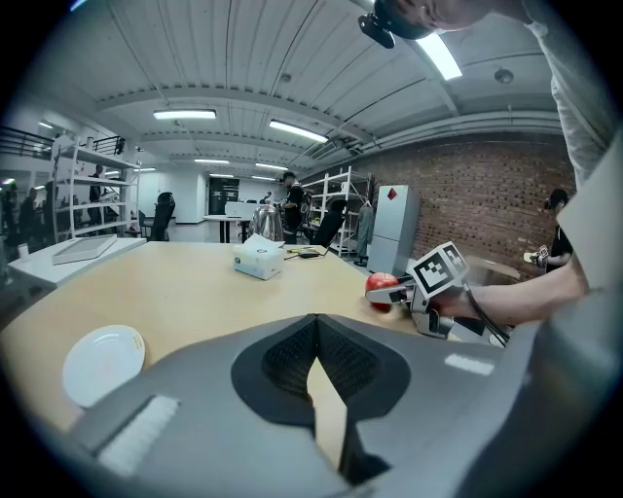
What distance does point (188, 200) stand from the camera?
452.7 centimetres

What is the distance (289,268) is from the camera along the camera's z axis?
0.503 metres

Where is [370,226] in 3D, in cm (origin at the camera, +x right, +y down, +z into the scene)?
(105.5, -36.2, 265.3)

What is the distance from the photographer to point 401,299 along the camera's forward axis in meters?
0.266

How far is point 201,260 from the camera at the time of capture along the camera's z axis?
467mm

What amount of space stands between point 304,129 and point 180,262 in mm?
2995

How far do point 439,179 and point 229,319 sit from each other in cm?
297.6

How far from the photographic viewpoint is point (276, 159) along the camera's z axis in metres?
4.533

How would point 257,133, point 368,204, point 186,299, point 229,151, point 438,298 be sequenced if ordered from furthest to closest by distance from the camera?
1. point 229,151
2. point 257,133
3. point 368,204
4. point 186,299
5. point 438,298

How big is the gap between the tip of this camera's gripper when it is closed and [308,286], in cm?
29.6

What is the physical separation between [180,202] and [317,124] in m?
5.577

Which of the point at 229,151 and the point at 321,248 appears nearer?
the point at 321,248

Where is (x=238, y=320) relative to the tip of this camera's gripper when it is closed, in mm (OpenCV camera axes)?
(-148, 86, 127)

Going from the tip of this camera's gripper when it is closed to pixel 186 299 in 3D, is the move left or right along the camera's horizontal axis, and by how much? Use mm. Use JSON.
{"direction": "left", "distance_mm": 290}

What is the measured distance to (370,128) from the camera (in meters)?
2.539

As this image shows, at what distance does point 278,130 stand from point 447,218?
12.979ft

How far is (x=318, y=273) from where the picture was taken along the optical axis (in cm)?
48.9

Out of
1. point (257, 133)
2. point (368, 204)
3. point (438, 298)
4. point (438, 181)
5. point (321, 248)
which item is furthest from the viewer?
point (257, 133)

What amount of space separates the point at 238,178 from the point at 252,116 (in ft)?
8.731

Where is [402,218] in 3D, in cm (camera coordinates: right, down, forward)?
(132.5, -40.6, 200.3)

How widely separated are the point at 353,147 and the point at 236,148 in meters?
3.554

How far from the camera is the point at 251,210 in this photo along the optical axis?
2.337 meters

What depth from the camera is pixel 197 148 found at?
3423mm

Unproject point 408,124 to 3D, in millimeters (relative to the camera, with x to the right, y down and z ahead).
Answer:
(1801, -2310, 2057)

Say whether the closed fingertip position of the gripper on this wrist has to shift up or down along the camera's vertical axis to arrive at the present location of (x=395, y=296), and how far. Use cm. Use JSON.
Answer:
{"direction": "down", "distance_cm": 5.0}

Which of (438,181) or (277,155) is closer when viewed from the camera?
(438,181)

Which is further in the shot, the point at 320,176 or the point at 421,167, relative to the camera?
the point at 320,176
